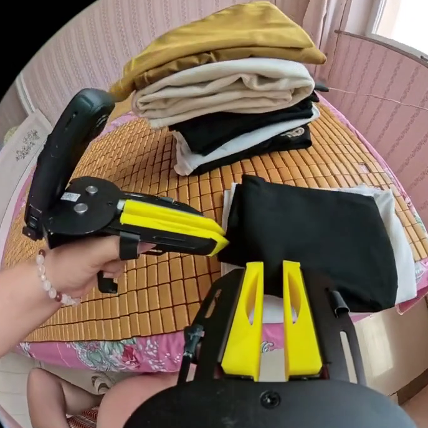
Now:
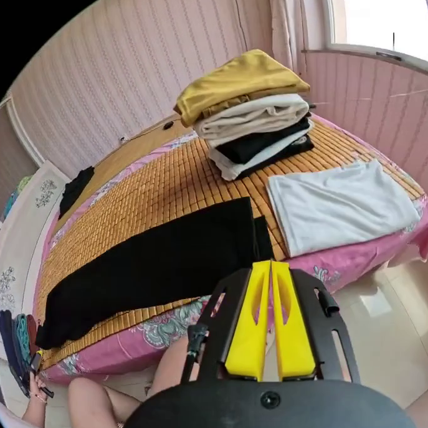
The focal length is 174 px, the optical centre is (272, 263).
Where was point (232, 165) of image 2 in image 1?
[189, 154]
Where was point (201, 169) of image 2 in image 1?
[160, 148]
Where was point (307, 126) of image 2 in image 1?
[309, 114]
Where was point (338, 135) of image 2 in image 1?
[348, 136]
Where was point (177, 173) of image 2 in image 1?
[136, 147]
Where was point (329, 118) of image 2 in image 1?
[343, 110]
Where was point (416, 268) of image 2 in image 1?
hidden
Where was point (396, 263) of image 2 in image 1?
hidden
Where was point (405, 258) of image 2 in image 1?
hidden
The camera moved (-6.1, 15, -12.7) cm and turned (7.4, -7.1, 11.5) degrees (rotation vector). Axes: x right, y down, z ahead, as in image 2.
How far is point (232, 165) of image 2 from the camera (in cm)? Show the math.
In image 1: (189, 154)
Lens distortion: too large to triangulate
Estimated depth ≈ 50.7 cm
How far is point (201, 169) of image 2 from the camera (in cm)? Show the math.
In image 1: (160, 148)
Lens distortion: too large to triangulate
Estimated depth ≈ 60.9 cm
